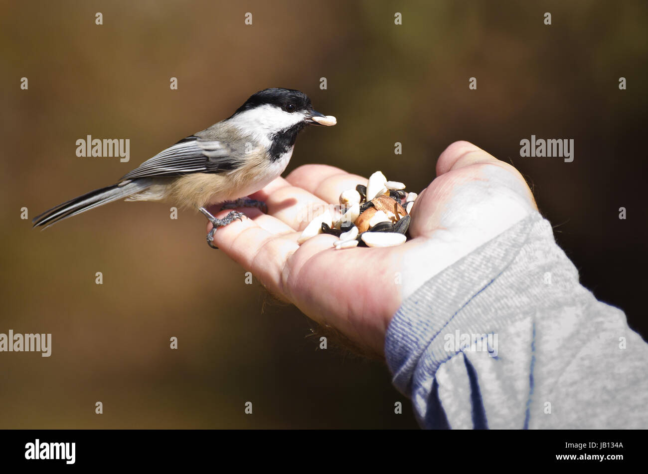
The ribbed cuff is at a depth of 25.1 centimetres.
The estimate for the length of the ribbed cuff is 7.8 centimetres.
A ruler laid along the white seed seen at [383, 238] would read about 2.2 centimetres.
